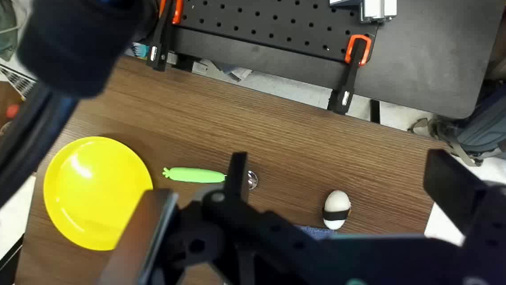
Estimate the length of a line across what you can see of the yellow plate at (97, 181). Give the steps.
Actual size ≈ 18.4 cm
Edges: (63, 234), (121, 143)
Size in the image = sqrt((121 - 63)^2 + (234 - 143)^2) = 108 px
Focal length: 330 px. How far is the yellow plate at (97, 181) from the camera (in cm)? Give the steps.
Depth = focal length * actual size / size in the image = 330 * 18.4 / 108 = 56.2 cm
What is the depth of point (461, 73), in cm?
44.5
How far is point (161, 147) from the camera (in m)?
0.525
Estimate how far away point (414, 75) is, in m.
0.451
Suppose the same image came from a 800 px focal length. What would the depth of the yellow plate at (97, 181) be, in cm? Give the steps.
Depth = focal length * actual size / size in the image = 800 * 18.4 / 108 = 136.3 cm
